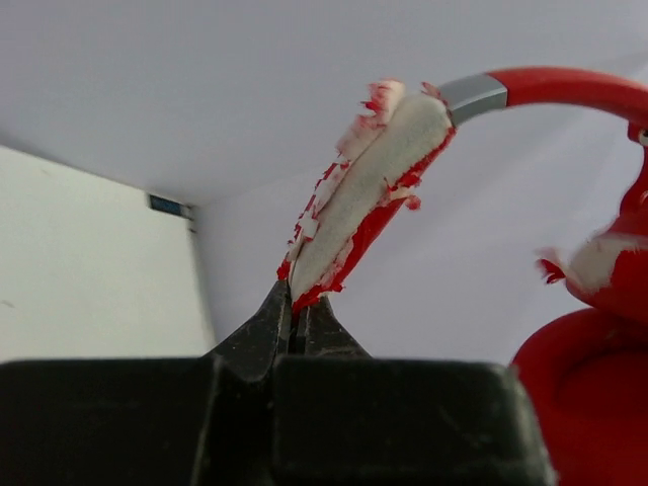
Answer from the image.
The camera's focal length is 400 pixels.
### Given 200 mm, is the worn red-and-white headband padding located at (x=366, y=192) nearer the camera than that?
Yes

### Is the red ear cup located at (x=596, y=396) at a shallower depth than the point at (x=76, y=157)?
Yes

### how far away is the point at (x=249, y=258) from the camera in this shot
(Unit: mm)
905

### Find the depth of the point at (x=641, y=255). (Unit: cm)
13.2

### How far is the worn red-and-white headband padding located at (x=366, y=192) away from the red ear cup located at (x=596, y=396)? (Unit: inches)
4.6

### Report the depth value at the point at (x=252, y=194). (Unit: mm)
917

